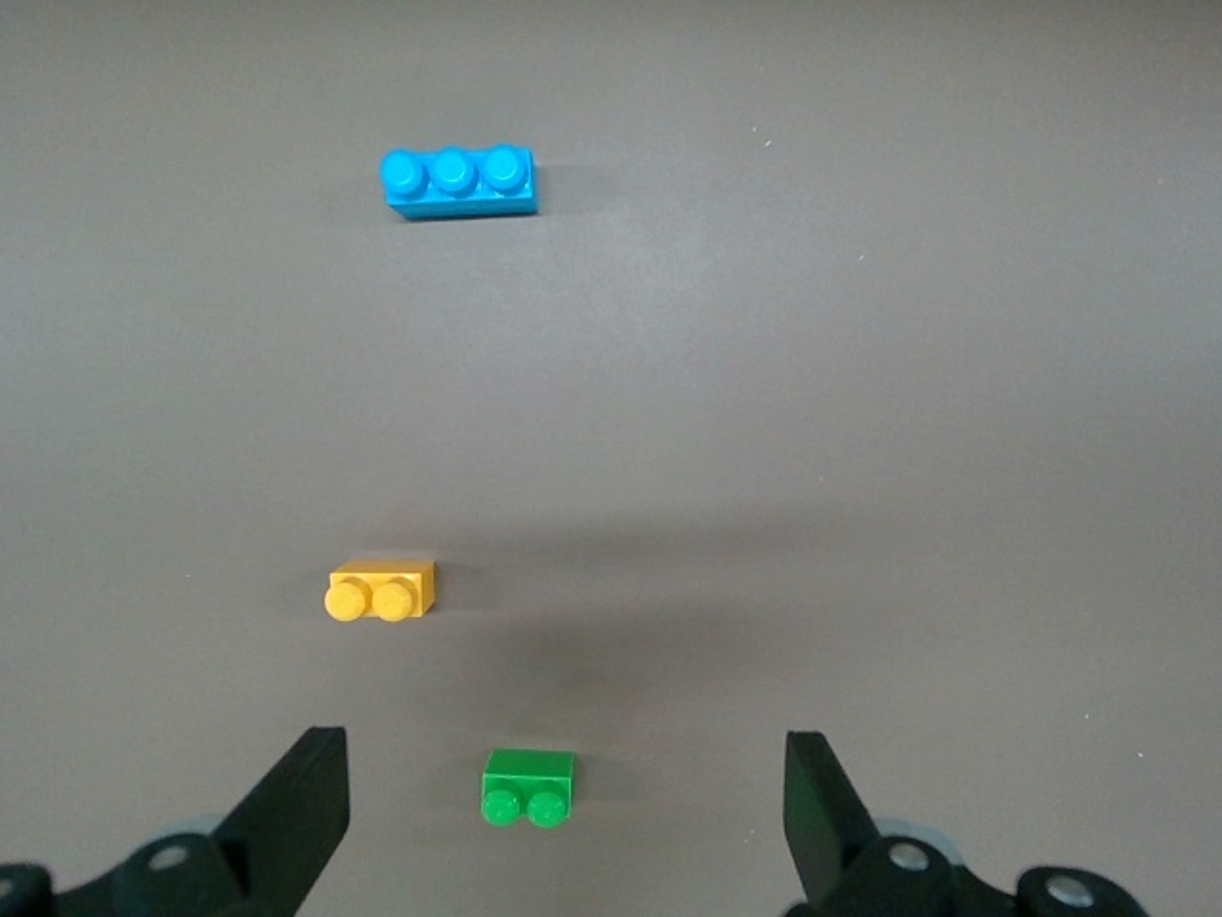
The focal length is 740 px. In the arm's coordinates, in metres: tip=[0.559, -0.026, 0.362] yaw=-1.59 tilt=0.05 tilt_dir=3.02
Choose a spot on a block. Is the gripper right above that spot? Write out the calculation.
Block: at (380, 593)
Spot straight below the gripper: (605, 480)
Error right in the image ≈ -0.146 m
Error up in the image ≈ -0.062 m
Image right, in the arm's axes = (cos(yaw), sin(yaw)) = (cos(-1.59), sin(-1.59)) = (-0.019, -1.000)
Image up, in the arm's axes = (-sin(yaw), cos(yaw)) = (1.000, -0.019)
Move = error right * image right + error up * image up = -0.146 * (-0.019, -1.000) + (-0.062) * (1.000, -0.019) = (-0.059, 0.147) m
New position = tip + move = (0.559, -0.026) + (-0.059, 0.147) = (0.500, 0.121) m
Length of the move = sqrt((-0.059)^2 + 0.147^2) = 0.158 m
Lined up (within 0.02 m)? 0.158 >= 0.02, so no
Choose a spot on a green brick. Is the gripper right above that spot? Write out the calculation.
Green brick: at (526, 788)
Spot straight below the gripper: (605, 480)
Error right in the image ≈ -0.059 m
Error up in the image ≈ -0.209 m
Image right, in the arm's axes = (cos(yaw), sin(yaw)) = (cos(-1.59), sin(-1.59)) = (-0.019, -1.000)
Image up, in the arm's axes = (-sin(yaw), cos(yaw)) = (1.000, -0.019)
Move = error right * image right + error up * image up = -0.059 * (-0.019, -1.000) + (-0.209) * (1.000, -0.019) = (-0.208, 0.063) m
New position = tip + move = (0.559, -0.026) + (-0.208, 0.063) = (0.351, 0.037) m
Length of the move = sqrt((-0.208)^2 + 0.063^2) = 0.217 m
Lined up (within 0.02 m)? 0.217 >= 0.02, so no
